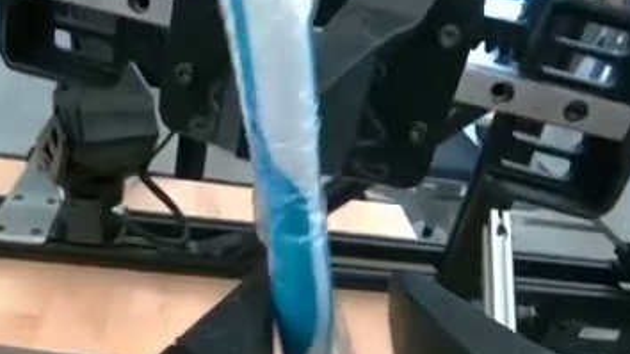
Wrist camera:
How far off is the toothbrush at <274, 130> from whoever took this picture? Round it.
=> 8 centimetres.
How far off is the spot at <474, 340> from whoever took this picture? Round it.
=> 8 centimetres.
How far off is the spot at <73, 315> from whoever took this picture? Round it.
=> 45 centimetres.
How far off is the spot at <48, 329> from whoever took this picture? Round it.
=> 43 centimetres.
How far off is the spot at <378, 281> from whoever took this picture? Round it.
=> 56 centimetres.
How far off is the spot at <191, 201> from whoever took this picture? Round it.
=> 63 centimetres.
